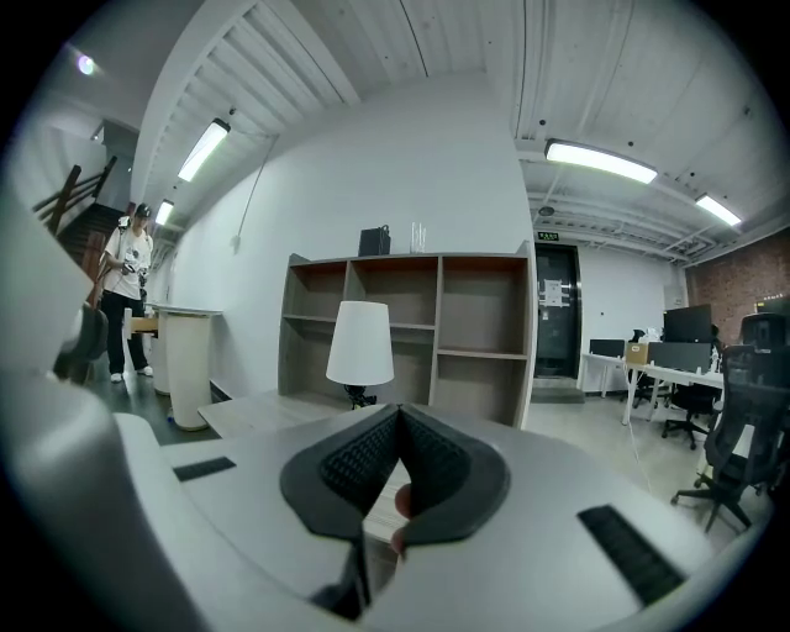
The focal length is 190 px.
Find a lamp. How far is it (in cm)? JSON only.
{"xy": [359, 346], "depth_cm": 35.8}
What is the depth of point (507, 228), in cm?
58.1
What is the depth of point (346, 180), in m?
0.844
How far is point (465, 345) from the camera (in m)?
0.583
